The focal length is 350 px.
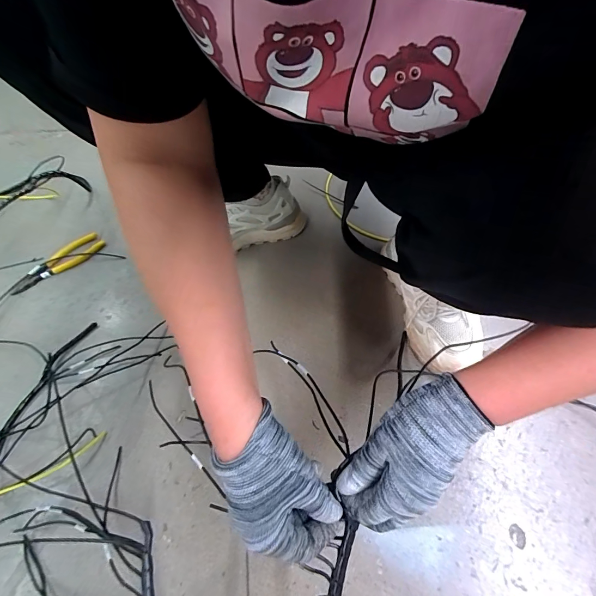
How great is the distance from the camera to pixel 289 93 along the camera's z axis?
20.2 centimetres

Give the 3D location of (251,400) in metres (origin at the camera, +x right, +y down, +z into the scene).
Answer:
(-0.033, 0.075, 0.254)

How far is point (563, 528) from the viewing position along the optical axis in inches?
15.18

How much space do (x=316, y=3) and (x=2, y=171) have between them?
99.4 cm

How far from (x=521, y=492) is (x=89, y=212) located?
2.817ft

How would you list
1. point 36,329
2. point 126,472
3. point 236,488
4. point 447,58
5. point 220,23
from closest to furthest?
point 447,58 < point 220,23 < point 236,488 < point 126,472 < point 36,329

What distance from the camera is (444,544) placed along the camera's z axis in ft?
1.26

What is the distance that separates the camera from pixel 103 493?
432 mm

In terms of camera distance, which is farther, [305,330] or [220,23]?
[305,330]

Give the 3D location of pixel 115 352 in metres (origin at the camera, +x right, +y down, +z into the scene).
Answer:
(-0.275, 0.082, 0.531)

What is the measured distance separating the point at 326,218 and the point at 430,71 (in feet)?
1.70

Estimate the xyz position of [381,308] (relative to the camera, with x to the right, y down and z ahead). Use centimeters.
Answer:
(13.5, 1.8, 55.7)

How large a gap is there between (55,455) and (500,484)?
575 mm

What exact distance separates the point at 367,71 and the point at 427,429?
0.23 meters

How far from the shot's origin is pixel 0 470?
44.3 cm

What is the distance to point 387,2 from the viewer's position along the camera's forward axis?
6.08 inches

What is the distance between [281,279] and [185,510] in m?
0.35

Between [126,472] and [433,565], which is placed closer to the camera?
[433,565]

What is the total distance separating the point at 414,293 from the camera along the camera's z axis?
0.49 meters

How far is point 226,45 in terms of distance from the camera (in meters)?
0.18

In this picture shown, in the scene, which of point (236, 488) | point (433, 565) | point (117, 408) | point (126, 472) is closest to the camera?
point (236, 488)

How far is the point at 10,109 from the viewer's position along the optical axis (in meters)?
0.94
